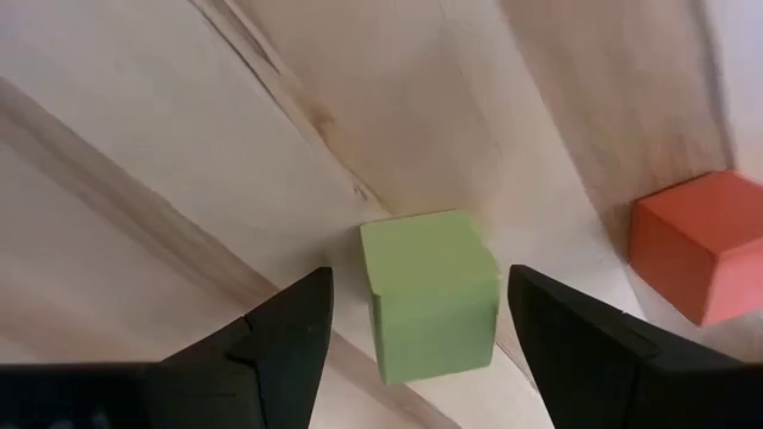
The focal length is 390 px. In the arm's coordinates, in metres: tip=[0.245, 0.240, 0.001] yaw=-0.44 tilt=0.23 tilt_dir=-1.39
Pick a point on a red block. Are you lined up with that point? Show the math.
Red block: pixel (703, 243)
Spot straight below the gripper: (426, 281)
Gap right in the image ≈ 0.070 m
Gap up in the image ≈ 0.015 m
Image right, in the arm's axes = (cos(yaw), sin(yaw)) = (cos(-0.44), sin(-0.44)) = (0.905, -0.426)
Image up, in the arm's axes = (-sin(yaw), cos(yaw)) = (0.426, 0.905)
Move = gap right · image right + gap up · image up = 0.070 · (0.905, -0.426) + 0.015 · (0.426, 0.905) = (0.070, -0.016) m
Target = tip + move = (0.245, 0.240) + (0.070, -0.016) = (0.315, 0.224) m
Distance to move = √(0.070² + (-0.016)²) = 0.072 m
Lined up (within 0.02 m)? 0.072 ≥ 0.02, so no
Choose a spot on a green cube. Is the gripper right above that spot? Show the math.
Green cube: pixel (429, 292)
Spot straight below the gripper: (426, 281)
Gap right in the image ≈ -0.004 m
Gap up in the image ≈ 0.015 m (measured in the arm's xy plane; from this camera angle, the point appears below the landing spot)
Image right, in the arm's axes = (cos(yaw), sin(yaw)) = (cos(-0.44), sin(-0.44)) = (0.905, -0.426)
Image up, in the arm's axes = (-sin(yaw), cos(yaw)) = (0.426, 0.905)
Move = gap right · image right + gap up · image up = -0.004 · (0.905, -0.426) + 0.015 · (0.426, 0.905) = (0.003, 0.015) m
Target = tip + move = (0.245, 0.240) + (0.003, 0.015) = (0.248, 0.255) m
Distance to move = √(0.003² + 0.015²) = 0.015 m
Lined up (within 0.02 m)? 0.015 < 0.02, so yes
